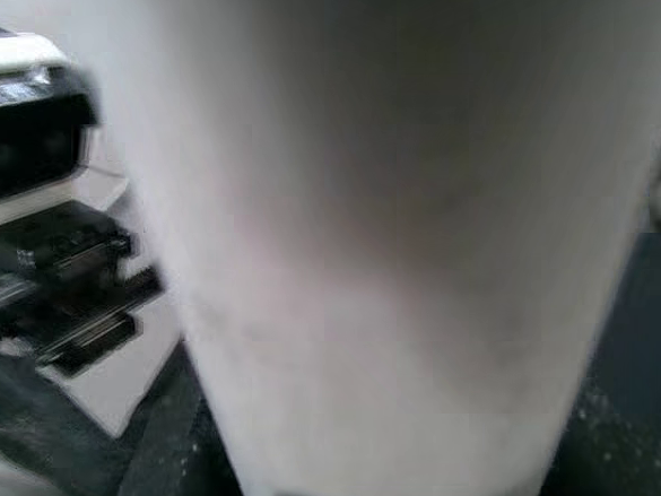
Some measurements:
Looking through the camera, the leg at (392,240) is about 42 mm away.
Relative to the camera, pixel (76,228) sits at a depth of 154 mm.
Looking through the camera, pixel (374,206) is about 41 mm away.
The distance between the lens and pixel (298,44) is 35 mm.
The range from the camera to pixel (14,63) is 127 mm.
From the leg at (392,240) to pixel (76,228) it is 145 mm.
Pixel (38,227) is at a depth of 151 mm.
Along the camera's viewing axis, pixel (353,170) is 39 mm out.
